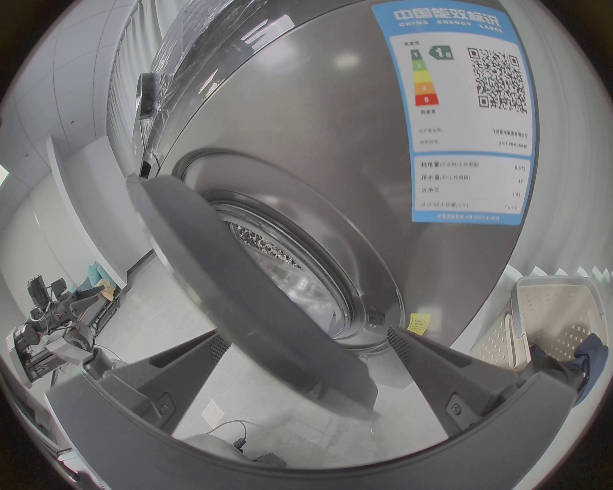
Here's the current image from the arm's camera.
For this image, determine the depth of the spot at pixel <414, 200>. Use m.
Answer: 0.077
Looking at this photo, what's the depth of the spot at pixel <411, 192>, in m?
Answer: 0.076
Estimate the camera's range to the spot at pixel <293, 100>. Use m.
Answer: 0.071
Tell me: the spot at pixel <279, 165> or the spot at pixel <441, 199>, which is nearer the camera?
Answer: spot at pixel <441, 199>
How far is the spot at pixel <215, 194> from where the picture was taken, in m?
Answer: 0.177
